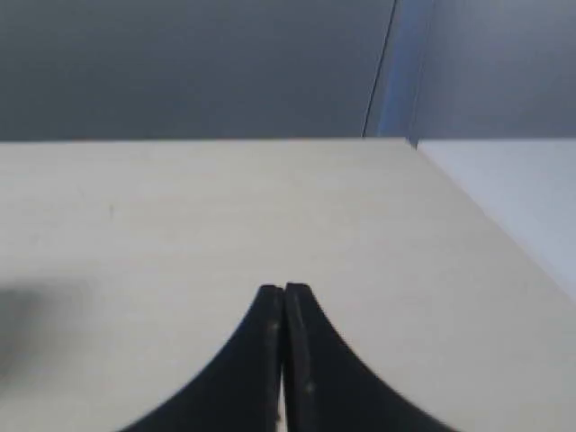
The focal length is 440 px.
Operator: What's the range from the camera to the spot at pixel column 378, row 98? (in inches)
Robot: 34.3
Operator: What's the range from the camera to the spot at pixel column 202, row 244? (in inches)
Robot: 18.0
Operator: What's the range from the camera to the spot at pixel column 373, row 103? (in inches)
Robot: 34.4
Operator: What's the range from the camera to the spot at pixel column 439, row 256? (in inches)
Robot: 18.4
